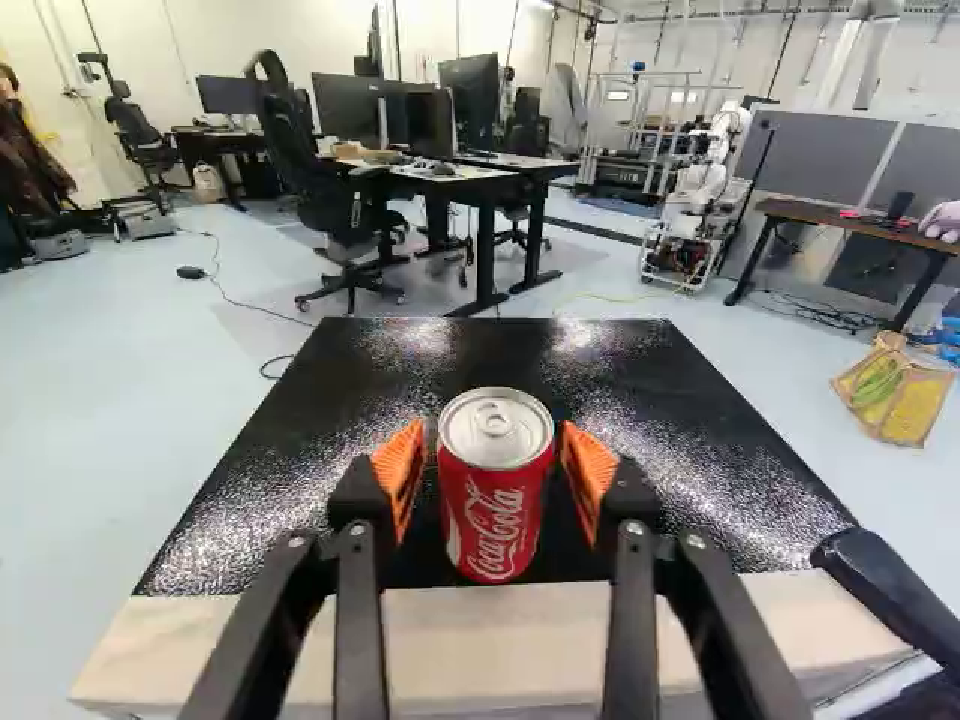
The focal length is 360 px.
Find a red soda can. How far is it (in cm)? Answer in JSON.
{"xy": [498, 518], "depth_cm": 16.5}
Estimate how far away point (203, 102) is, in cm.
333.9
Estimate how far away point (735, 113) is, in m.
2.114
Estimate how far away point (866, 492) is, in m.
1.262
